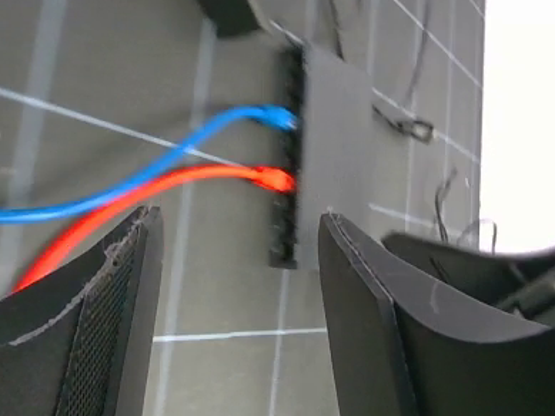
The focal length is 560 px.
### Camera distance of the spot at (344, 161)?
About 42.7 centimeters.

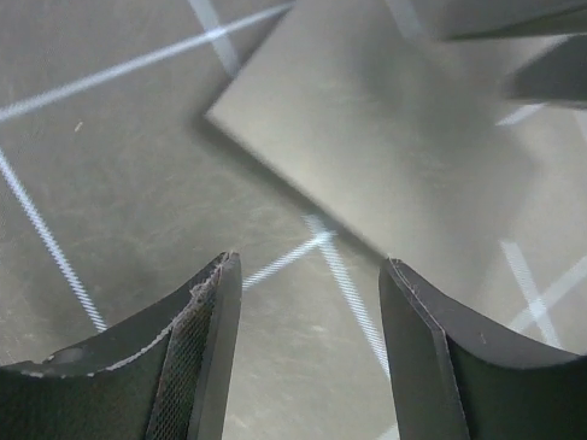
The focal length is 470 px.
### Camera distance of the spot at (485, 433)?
About 6.1 centimeters.

